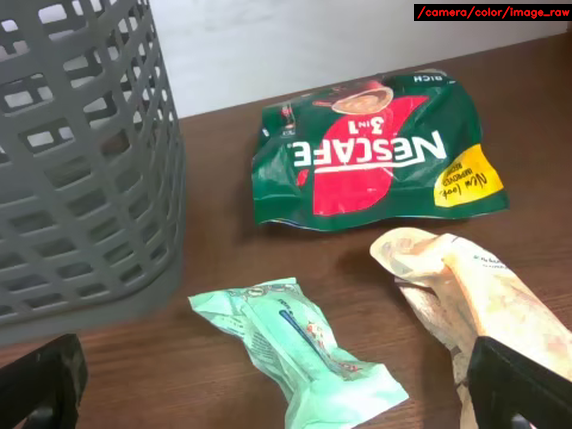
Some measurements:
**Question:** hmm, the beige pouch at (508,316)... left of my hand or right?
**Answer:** Right

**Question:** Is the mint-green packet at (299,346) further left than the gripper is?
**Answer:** Nope

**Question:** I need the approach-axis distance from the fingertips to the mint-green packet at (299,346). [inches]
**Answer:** 3.6 in

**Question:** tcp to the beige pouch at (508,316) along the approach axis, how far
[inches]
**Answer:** 4.1 in

